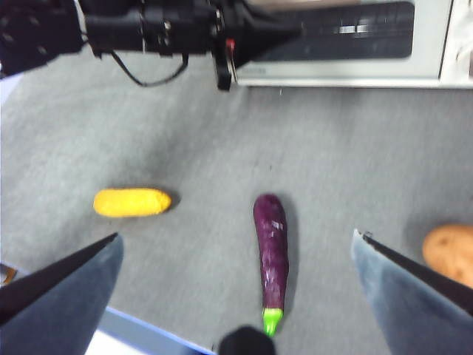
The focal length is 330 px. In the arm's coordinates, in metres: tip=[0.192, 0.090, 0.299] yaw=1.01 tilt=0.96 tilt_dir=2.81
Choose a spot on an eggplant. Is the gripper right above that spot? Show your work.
Eggplant: at (272, 248)
Spot straight below the gripper: (320, 333)
Error right in the picture ≈ -0.041 m
Error up in the picture ≈ 0.086 m
Picture right, in the arm's axes = (cos(yaw), sin(yaw)) = (cos(1.01), sin(1.01)) = (0.532, 0.847)
Picture up, in the arm's axes = (-sin(yaw), cos(yaw)) = (-0.847, 0.532)
Move = error right × picture right + error up × picture up = -0.041 × (0.532, 0.847) + 0.086 × (-0.847, 0.532) = (-0.095, 0.011) m
Target = tip + move = (0.192, 0.090) + (-0.095, 0.011) = (0.097, 0.101) m
Distance to move = √((-0.095)² + 0.011²) = 0.096 m
Lined up (within 0.02 m)? 0.096 ≥ 0.02, so no
